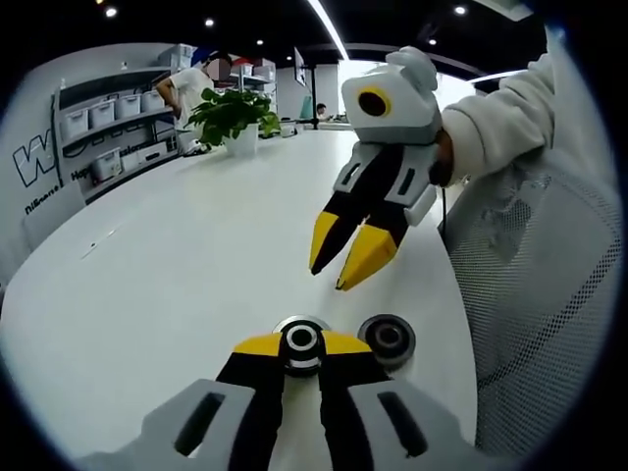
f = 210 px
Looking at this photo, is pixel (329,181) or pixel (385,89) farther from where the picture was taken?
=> Pixel (329,181).
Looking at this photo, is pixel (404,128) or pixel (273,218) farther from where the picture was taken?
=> Pixel (273,218).
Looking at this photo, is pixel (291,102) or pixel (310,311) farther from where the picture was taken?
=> Pixel (291,102).
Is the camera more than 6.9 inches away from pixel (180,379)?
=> No.
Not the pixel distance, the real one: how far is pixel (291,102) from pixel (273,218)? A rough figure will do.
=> 221 inches.
